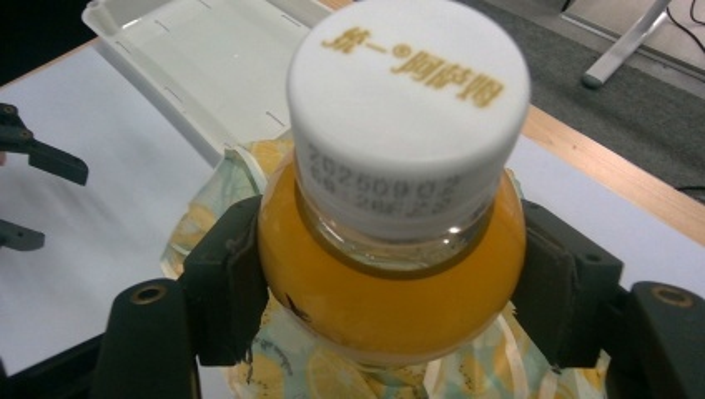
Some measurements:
Q1. Is the surface at (x=554, y=135) in excess of 55 centimetres from the lens?
A1. no

Q2. Where in the image do you see the wide white cap, and how far from the camera (in cm)? Answer "n/a" if you can't see it.
A2. (x=408, y=92), 5.1 centimetres

Q3. Camera distance of the juice bottle located at (x=399, y=206), in cm? Tell me briefly. Answer "n/a" if you can't see it.
A3. Depth: 5.3 centimetres.

